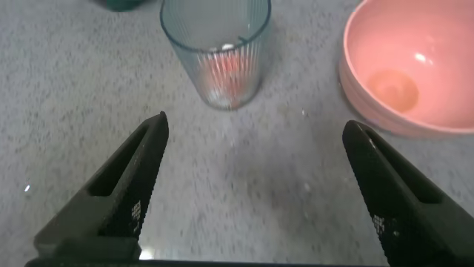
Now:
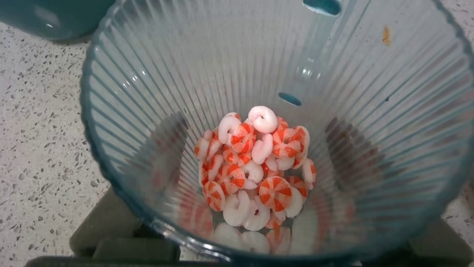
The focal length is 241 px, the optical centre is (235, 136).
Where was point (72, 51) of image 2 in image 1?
[124, 16]
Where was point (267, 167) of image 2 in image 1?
[233, 66]
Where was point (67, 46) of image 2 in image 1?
[120, 12]
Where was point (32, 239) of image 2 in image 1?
[118, 109]
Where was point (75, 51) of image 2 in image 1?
[125, 15]
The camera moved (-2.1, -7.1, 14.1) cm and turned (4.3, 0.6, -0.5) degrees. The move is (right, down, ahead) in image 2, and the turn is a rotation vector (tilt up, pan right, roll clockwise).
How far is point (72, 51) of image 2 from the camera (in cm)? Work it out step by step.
Match in image 1: (124, 16)
Lens distortion: small
With the camera's turn undone = (124, 16) rotated by (-4.3, -0.6, 0.5) degrees = (126, 36)
Shift in x = 126 − 72 = 54 px
Pixels from centre = 126 − 235 = -109 px
Depth = (focal length × move right − pixels from centre × move ahead) ÷ shift = (241 × (-2.1) − (-109) × 14.1) ÷ 54 = (-506.1 − (-1536.9)) ÷ 54 = 1030.8 ÷ 54 = 19.1 cm
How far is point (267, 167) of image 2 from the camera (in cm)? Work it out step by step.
Match in image 1: (233, 66)
Lens distortion: small
With the camera's turn undone = (233, 66) rotated by (-4.3, -0.6, 0.5) degrees = (231, 85)
Shift in y = 85 − 167 = -82 px
Pixels from centre = 85 − 136 = -51 px
Depth = (focal length × move down − pixels from centre × move ahead) ÷ shift = (241 × (-7.1) − (-51) × 14.1) ÷ (-82) = (-1711.1 − (-719.1)) ÷ (-82) = -992 ÷ (-82) = 12.1 cm
